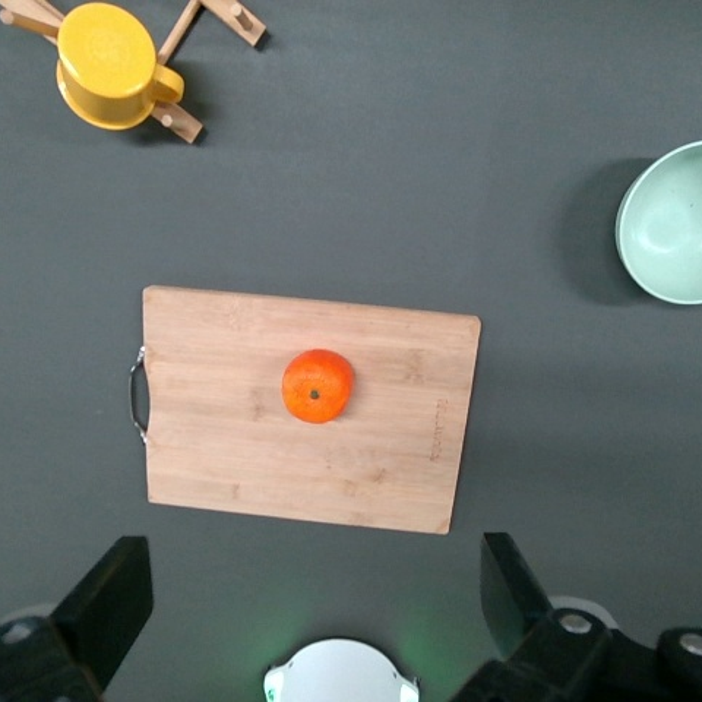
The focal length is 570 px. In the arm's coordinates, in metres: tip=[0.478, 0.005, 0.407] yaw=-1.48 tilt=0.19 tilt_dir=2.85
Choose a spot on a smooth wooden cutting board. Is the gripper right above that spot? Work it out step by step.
Smooth wooden cutting board: pixel (233, 438)
Where the gripper would land: (372, 311)
Gap right in the image ≈ -0.148 m
Gap up in the image ≈ -0.133 m
Image right, in the arm's axes = (cos(yaw), sin(yaw)) = (cos(-1.48), sin(-1.48)) = (0.091, -0.996)
Image up, in the arm's axes = (-sin(yaw), cos(yaw)) = (0.996, 0.091)
Move = gap right · image right + gap up · image up = -0.148 · (0.091, -0.996) + (-0.133) · (0.996, 0.091) = (-0.146, 0.135) m
Goal = tip + move = (0.478, 0.005) + (-0.146, 0.135) = (0.332, 0.140) m
Length of the move = √((-0.146)² + 0.135²) = 0.199 m
Lined up (within 0.02 m)? 0.199 ≥ 0.02, so no
